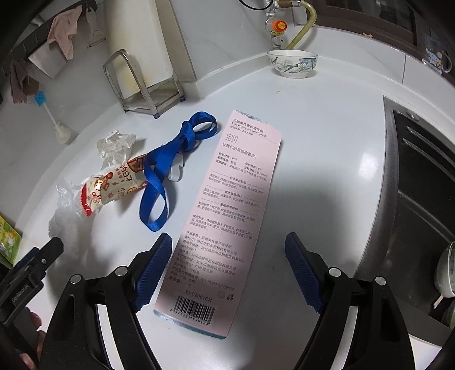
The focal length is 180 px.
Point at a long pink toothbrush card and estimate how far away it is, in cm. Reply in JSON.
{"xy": [227, 213], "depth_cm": 13.2}
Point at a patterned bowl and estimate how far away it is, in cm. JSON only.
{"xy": [293, 62], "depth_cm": 26.6}
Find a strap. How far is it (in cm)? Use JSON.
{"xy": [168, 159], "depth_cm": 17.5}
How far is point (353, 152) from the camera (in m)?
0.159
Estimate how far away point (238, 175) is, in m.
0.144
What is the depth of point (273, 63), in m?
0.303
